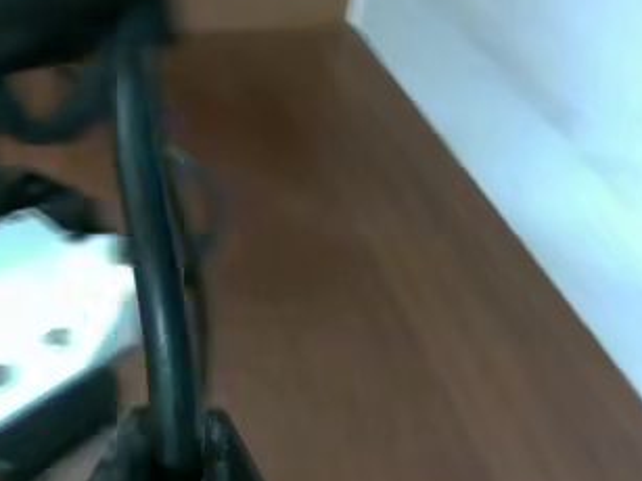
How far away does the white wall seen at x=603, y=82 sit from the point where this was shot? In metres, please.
0.59 metres.
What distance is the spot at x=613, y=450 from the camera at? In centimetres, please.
56 centimetres.
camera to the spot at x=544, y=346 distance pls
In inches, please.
24 inches.
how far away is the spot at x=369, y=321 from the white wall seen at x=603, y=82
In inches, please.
11 inches.
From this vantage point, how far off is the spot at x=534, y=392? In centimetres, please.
58 centimetres.
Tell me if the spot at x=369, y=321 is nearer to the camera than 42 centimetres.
No.
